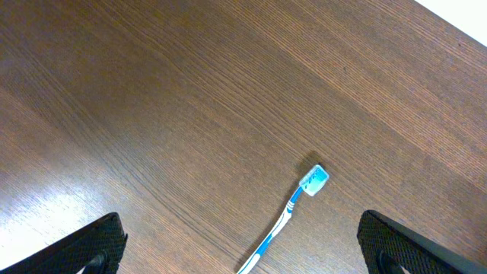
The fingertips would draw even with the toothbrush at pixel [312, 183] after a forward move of 188mm.
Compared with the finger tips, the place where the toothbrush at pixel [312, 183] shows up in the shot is higher.
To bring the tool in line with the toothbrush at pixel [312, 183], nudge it right.
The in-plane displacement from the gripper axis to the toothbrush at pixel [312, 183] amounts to 87mm to the right and 119mm down.
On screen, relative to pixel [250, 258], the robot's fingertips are higher.
